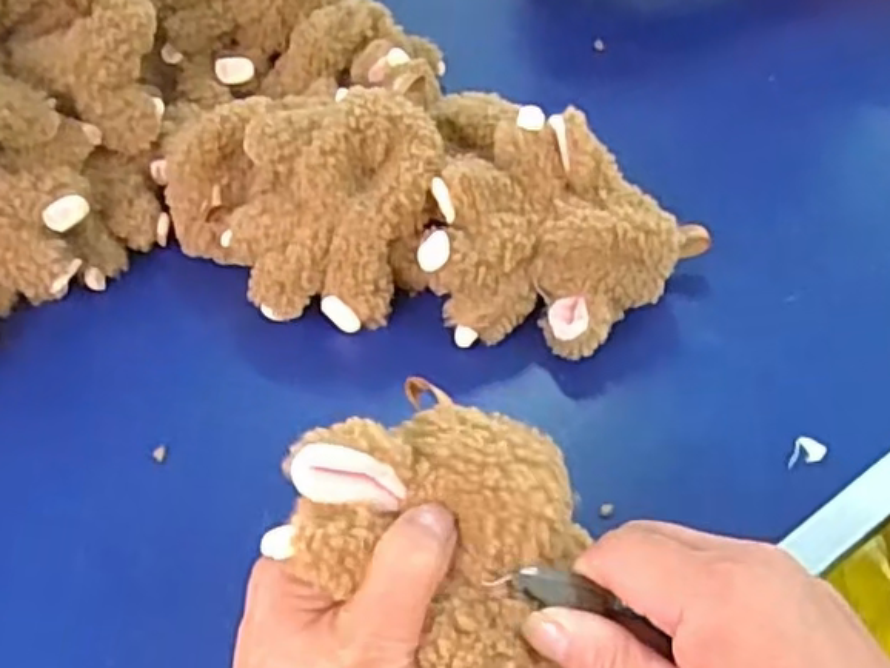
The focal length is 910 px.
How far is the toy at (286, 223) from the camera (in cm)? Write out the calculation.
Edges: (162, 169), (440, 169)
Physical size ≈ 14.7 cm
Size in the image = 440 − 162 = 278 px
Distance = focal length × physical size / size in the image = 910 × 14.7 / 278 = 48.1 cm
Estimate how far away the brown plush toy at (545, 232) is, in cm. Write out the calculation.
Edges: (453, 339), (621, 171)
Physical size ≈ 11.9 cm
Size in the image = √((621 − 453)² + (339 − 171)²) = 238 px
Distance = focal length × physical size / size in the image = 910 × 11.9 / 238 = 45.5 cm
